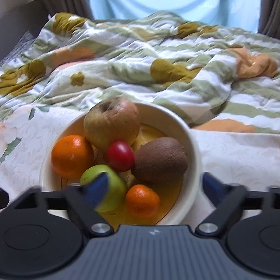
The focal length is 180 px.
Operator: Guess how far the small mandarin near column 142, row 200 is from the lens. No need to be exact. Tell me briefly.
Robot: Depth: 17 cm.
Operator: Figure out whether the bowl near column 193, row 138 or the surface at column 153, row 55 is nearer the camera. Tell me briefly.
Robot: The bowl near column 193, row 138 is in front.
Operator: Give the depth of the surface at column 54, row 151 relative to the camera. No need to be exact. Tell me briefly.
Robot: About 21 cm from the camera.
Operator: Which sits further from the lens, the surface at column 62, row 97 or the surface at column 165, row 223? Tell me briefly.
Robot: It would be the surface at column 62, row 97.
